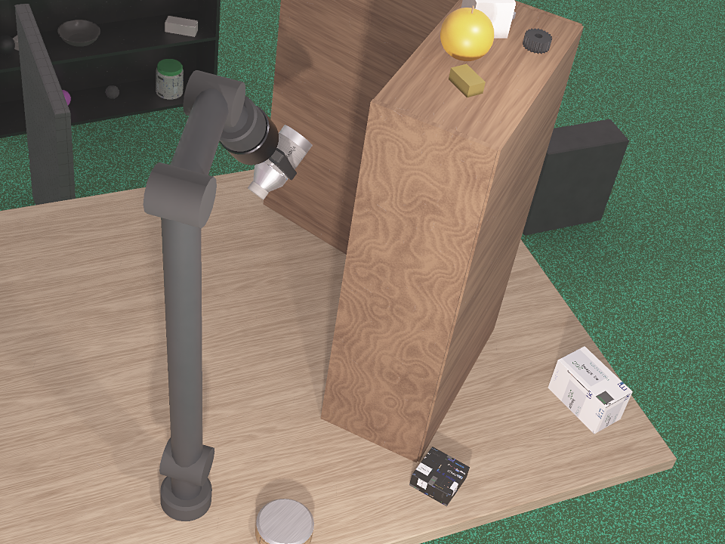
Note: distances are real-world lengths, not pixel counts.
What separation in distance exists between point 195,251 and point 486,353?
2.794ft

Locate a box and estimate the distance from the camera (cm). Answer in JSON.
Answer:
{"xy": [590, 389], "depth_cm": 192.2}

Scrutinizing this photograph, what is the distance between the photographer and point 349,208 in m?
2.112

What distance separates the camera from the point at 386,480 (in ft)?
6.008

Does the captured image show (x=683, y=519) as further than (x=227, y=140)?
Yes

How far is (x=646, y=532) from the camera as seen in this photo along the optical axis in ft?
9.229

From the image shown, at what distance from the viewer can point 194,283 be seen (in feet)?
4.468

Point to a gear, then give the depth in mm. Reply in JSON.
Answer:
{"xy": [537, 41], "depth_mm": 1586}

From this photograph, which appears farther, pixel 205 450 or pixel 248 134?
pixel 205 450

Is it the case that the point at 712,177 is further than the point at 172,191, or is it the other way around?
the point at 712,177

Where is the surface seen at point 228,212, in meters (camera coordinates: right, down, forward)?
(-0.256, -0.113, 2.232)

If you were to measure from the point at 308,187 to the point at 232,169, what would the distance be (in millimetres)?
1479

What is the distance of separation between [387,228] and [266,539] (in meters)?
0.488

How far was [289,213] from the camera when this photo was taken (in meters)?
2.223

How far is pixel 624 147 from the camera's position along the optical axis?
343.0 cm

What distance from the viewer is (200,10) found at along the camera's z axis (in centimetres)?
373.3

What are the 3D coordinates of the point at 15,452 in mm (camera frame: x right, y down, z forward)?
(-529, 275, 1783)

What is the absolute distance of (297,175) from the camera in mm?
2152

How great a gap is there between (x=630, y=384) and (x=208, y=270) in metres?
1.475
